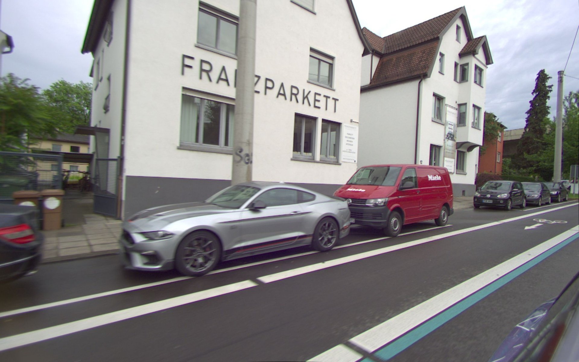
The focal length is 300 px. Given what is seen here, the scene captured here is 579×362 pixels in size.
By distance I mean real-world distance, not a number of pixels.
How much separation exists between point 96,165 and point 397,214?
8.89 metres

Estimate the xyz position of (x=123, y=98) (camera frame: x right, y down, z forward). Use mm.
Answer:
(-4639, -2172, 8576)

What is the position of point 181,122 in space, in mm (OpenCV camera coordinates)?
(-3397, -1710, 9762)

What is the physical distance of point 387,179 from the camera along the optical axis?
27.3 feet

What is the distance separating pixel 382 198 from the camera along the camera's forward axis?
7670 mm

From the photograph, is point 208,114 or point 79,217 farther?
point 208,114

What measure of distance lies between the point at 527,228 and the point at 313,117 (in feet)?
27.2

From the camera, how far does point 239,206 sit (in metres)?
5.12

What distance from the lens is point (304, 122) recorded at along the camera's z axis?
12.6 meters

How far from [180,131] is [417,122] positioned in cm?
1469

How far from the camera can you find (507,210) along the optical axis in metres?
15.0

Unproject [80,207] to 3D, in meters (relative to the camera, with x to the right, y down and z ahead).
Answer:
(-6.83, 0.95, 9.97)

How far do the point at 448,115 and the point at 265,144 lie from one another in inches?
590

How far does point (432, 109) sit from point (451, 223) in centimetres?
1097

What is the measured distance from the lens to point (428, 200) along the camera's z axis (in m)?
8.82

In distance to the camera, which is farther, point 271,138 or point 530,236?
point 271,138

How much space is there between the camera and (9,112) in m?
8.76

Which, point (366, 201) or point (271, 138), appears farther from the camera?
point (271, 138)

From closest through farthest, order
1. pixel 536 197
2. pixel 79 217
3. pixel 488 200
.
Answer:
pixel 79 217 → pixel 488 200 → pixel 536 197

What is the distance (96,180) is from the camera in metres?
9.11

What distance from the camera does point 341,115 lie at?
13742 mm

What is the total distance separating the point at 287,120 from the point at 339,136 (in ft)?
10.7

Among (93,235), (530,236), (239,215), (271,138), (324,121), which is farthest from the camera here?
(324,121)
